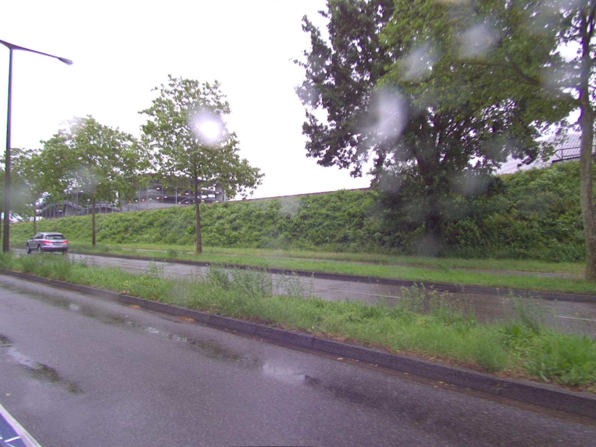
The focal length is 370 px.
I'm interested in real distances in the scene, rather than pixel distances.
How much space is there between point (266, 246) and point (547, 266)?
21180mm

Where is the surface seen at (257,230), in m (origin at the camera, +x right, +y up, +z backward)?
(-4.02, -0.66, -36.92)

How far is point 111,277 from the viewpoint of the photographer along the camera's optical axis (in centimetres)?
888

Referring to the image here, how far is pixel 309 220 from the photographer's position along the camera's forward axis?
3474 cm

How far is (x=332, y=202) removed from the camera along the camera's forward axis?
3635cm

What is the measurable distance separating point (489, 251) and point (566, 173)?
29.8 feet

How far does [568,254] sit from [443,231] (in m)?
6.45

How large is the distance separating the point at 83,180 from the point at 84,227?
4552cm

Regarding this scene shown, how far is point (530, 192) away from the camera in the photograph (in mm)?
25864

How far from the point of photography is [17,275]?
39.1 feet

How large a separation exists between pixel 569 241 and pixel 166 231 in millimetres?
41164

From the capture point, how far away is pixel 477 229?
2410 centimetres

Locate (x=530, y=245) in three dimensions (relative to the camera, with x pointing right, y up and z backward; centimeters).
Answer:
(1295, -118, -2150)

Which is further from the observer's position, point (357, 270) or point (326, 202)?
point (326, 202)

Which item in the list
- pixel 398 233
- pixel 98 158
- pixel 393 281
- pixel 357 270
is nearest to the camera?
pixel 393 281

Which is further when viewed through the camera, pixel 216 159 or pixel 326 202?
pixel 326 202

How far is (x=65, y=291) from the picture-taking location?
356 inches

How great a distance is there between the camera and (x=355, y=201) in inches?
1379

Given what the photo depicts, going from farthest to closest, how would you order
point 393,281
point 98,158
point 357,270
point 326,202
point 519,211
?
point 326,202
point 98,158
point 519,211
point 357,270
point 393,281

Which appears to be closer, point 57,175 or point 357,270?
point 357,270

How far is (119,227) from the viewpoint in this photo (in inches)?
2270

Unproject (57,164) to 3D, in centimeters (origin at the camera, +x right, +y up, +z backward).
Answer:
(-2032, 485, -3022)

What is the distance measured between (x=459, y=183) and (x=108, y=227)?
5345cm
